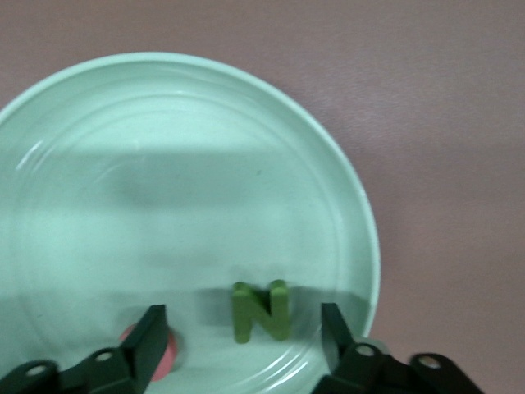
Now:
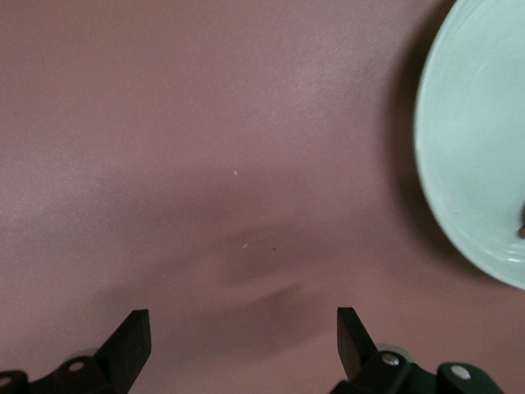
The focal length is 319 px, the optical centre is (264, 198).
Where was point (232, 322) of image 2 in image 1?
out of view
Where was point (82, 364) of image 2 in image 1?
on the gripper
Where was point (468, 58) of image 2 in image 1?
[85, 163]
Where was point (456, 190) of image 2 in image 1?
[41, 295]
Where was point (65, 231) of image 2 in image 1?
out of view
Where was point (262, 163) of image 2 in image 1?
out of view
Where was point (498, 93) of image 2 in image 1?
[114, 212]
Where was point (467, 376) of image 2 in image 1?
on the gripper
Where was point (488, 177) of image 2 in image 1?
[86, 295]
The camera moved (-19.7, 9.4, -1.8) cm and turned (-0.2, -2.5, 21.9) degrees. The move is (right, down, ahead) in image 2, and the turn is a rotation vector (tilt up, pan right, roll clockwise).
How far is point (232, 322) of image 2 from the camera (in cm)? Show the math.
Match in image 1: out of view, so can't triangulate
Depth ≈ 20.5 cm
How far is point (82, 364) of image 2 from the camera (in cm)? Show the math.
Match in image 1: it moves with the camera, so can't triangulate
Depth ≈ 10.4 cm
